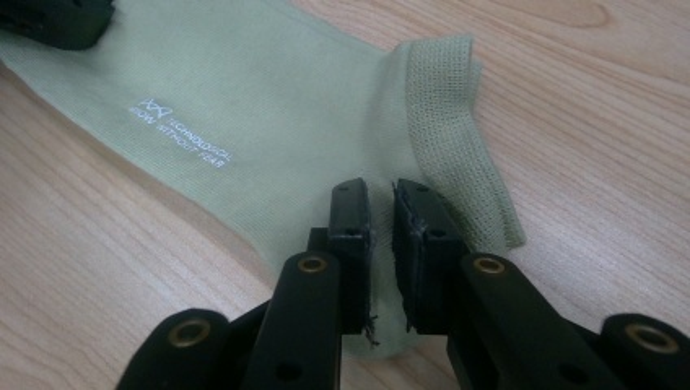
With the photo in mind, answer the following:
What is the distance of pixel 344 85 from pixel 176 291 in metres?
0.086

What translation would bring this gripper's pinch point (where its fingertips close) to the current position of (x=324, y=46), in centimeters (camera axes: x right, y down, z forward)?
(-1.5, -5.5, 0.3)

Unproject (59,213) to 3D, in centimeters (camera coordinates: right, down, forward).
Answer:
(-10.1, 0.7, 12.4)

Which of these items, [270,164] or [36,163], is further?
[36,163]

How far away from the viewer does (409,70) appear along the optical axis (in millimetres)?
96

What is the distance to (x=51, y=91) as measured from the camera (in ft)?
0.399

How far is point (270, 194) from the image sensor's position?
99 millimetres

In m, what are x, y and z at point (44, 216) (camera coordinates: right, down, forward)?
(-0.106, 0.008, 0.124)

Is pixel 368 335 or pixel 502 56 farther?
pixel 502 56

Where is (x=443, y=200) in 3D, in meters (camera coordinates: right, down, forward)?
(0.027, 0.002, 0.095)

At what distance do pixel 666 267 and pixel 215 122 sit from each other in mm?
145

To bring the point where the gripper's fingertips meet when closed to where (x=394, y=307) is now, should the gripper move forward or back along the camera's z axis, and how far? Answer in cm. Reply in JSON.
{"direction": "back", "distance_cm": 2.2}

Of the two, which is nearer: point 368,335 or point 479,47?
point 368,335

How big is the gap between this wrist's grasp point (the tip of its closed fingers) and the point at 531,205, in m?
0.052

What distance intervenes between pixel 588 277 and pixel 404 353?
0.063 metres

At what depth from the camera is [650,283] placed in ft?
0.349

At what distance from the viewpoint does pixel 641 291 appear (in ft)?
0.348

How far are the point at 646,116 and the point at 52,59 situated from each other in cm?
21.1

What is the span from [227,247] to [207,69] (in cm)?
5.9

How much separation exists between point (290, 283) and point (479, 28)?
4.67 inches

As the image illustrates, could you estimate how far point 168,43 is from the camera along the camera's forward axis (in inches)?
4.69

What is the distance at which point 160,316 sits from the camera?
0.114 m

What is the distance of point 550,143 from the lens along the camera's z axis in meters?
0.119

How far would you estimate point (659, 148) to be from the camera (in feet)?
0.381

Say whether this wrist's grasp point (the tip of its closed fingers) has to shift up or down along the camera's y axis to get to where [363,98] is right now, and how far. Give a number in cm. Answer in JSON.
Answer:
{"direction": "up", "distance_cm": 3.6}
